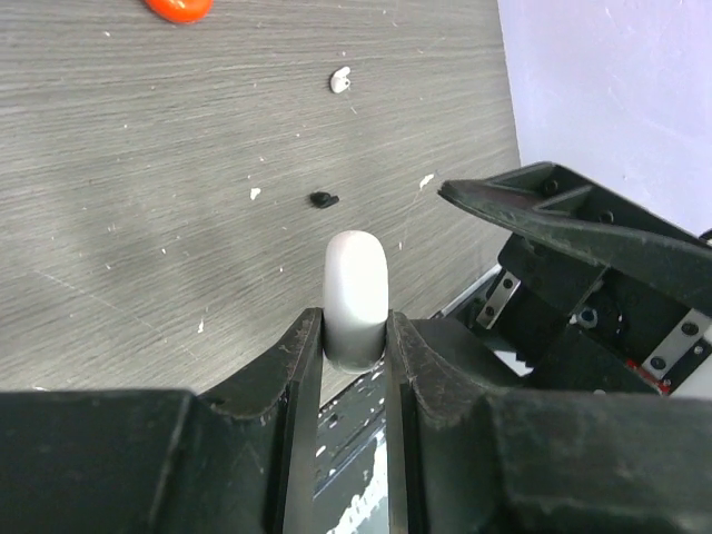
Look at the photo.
Q: camera to pixel (x=47, y=112) distance pls
a: 23 cm
b: 6 cm
c: 12 cm
d: 45 cm
A: a
Q: need distance pixel (x=47, y=112) to pixel (x=156, y=265)
a: 10 cm
b: 4 cm
c: 6 cm
A: a
Q: Out of pixel (x=277, y=483) and pixel (x=241, y=327), which is closer in?
a: pixel (x=277, y=483)
b: pixel (x=241, y=327)
A: a
Q: what is distance of pixel (x=684, y=215) to the camera
a: 111 cm
b: 197 cm
c: 63 cm
d: 348 cm
A: c
Q: In terms of distance from the camera, does pixel (x=203, y=110) exceed pixel (x=255, y=408)?
a: Yes
b: No
A: a
